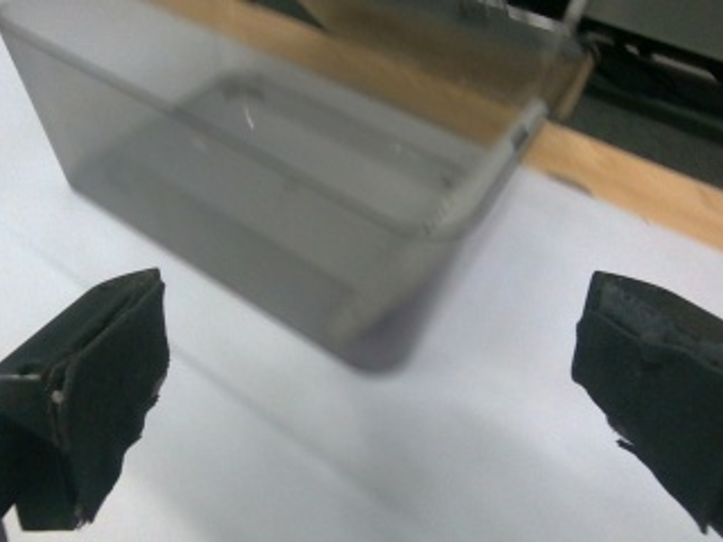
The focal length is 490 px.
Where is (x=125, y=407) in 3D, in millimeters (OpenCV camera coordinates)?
(-36, 21, 73)

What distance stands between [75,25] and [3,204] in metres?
0.106

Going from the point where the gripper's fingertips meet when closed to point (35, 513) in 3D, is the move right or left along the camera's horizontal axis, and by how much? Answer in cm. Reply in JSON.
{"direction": "left", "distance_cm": 4.2}

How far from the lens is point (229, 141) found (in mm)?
168

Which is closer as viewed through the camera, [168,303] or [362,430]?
[362,430]

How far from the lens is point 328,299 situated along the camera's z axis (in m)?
0.197

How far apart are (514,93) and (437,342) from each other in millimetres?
149

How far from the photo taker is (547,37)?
0.253 meters

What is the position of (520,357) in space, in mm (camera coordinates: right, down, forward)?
(76, 42, 243)

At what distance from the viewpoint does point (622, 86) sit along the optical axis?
1.697 meters

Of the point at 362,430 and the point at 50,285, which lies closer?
the point at 362,430

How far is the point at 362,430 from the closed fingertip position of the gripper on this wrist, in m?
0.114

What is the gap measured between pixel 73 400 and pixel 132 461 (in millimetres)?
150

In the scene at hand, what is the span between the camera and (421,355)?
0.775 feet

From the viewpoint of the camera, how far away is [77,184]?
0.263m

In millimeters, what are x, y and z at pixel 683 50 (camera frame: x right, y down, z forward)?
(892, -614, 1439)

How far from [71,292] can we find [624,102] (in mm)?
1793

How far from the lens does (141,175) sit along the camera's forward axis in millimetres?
215

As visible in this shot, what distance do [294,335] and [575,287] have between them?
0.155 m

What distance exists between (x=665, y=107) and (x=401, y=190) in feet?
5.560

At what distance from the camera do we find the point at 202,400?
206mm

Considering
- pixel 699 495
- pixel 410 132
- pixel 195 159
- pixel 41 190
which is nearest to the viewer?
pixel 699 495

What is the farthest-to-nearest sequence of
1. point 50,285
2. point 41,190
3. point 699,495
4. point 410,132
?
point 410,132 > point 41,190 > point 50,285 > point 699,495

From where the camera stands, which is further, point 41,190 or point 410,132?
point 410,132

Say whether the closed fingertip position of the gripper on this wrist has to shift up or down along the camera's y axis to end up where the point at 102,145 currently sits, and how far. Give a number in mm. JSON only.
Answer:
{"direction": "up", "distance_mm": 64}

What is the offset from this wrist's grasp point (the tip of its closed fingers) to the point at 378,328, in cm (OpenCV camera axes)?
(0.7, 1.6, 8.3)

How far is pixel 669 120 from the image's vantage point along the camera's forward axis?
62.43 inches
